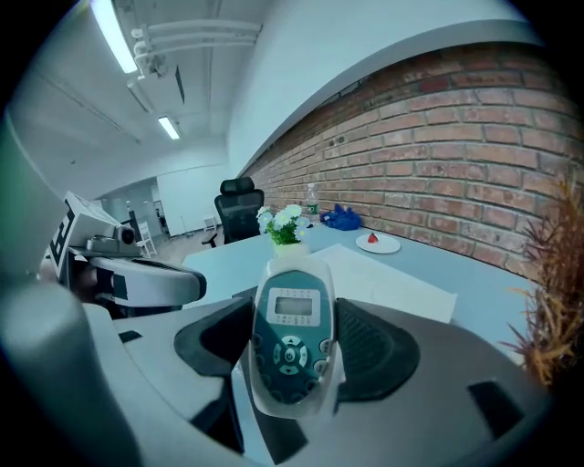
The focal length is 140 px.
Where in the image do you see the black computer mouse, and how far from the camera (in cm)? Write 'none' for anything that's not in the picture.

none

Does the grey-green remote control lie beyond 12 cm of the camera? Write 'none' for anything that's not in the picture.

no

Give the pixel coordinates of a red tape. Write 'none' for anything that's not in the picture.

none

